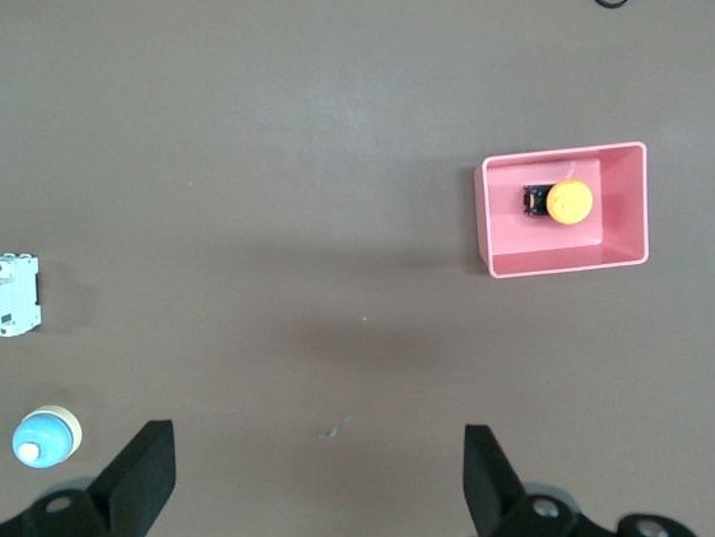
From the viewpoint of this photo, the pink bin at (622, 222) is 0.475 meters away.
In camera coordinates, the spot at pixel (303, 295) has a depth of 0.523 meters.
The camera is separated from the spot at pixel (275, 153) by 0.498 meters.
Between the pink bin at (622, 222) and the spot at pixel (411, 170), the distance is 0.212 meters.
